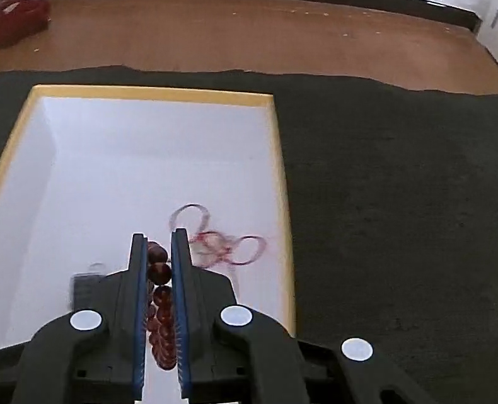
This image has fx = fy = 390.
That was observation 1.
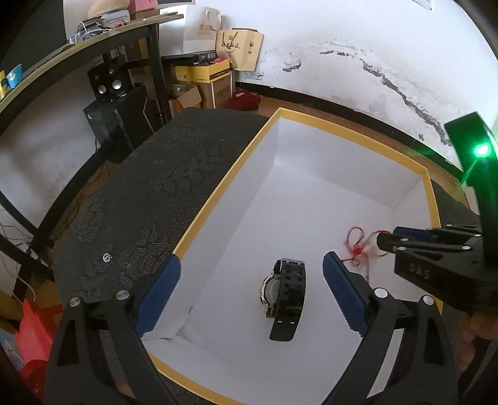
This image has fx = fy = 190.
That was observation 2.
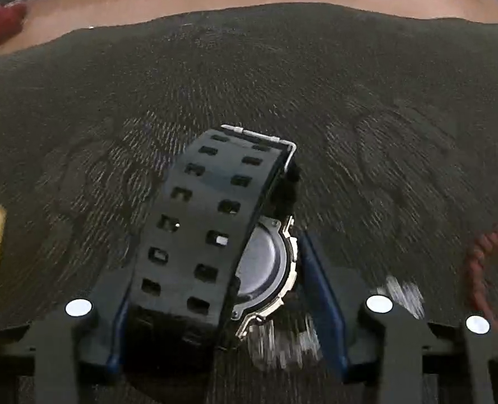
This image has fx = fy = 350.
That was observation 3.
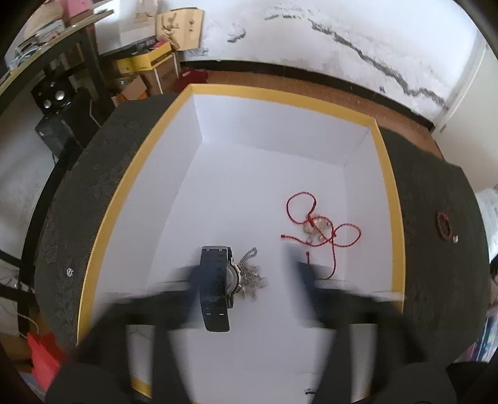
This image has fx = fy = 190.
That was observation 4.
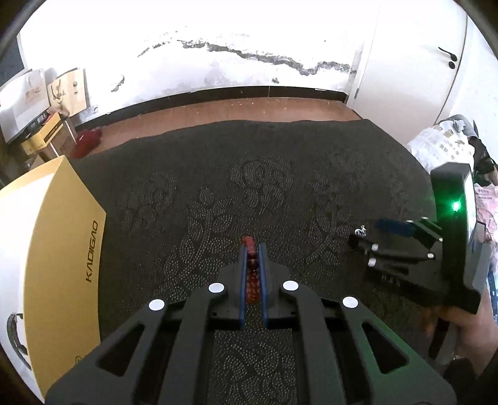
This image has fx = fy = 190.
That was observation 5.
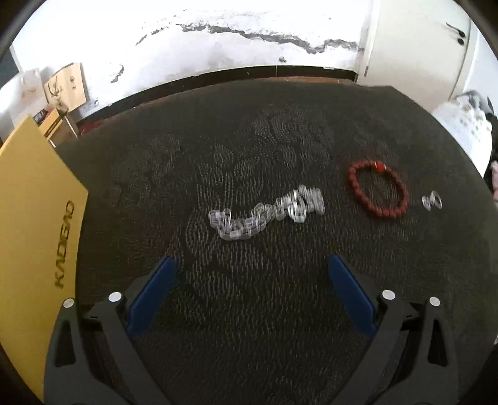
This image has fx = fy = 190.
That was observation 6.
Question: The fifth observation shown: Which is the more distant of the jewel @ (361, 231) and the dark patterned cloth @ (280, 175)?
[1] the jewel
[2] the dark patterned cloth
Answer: [2]

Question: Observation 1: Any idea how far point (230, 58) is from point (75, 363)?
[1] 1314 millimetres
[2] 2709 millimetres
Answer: [1]

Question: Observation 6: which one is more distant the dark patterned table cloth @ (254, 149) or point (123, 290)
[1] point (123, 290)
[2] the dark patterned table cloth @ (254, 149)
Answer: [2]

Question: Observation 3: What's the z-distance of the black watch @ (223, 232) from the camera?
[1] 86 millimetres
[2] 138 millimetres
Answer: [1]

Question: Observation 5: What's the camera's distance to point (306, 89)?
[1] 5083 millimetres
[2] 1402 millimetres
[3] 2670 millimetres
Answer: [2]

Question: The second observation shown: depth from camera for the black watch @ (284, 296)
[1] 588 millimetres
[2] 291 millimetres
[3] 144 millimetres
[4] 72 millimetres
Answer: [3]

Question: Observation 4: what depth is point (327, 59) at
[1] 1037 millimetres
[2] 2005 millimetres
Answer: [1]

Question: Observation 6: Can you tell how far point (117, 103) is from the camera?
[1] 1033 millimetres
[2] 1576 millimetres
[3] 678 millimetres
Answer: [1]

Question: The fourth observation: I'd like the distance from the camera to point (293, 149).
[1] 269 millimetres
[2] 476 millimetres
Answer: [1]

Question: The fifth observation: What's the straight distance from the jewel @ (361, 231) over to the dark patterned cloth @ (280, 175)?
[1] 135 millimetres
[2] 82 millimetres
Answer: [1]

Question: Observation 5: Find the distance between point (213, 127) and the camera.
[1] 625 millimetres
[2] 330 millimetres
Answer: [2]

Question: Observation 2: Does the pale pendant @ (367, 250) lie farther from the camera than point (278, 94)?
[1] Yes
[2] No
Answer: [2]

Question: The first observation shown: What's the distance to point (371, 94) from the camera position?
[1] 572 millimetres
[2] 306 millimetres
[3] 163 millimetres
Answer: [1]

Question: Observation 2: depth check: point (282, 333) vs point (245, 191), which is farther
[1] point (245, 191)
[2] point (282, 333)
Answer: [1]

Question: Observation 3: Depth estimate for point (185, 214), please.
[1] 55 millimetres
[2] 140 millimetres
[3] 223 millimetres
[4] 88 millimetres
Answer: [4]

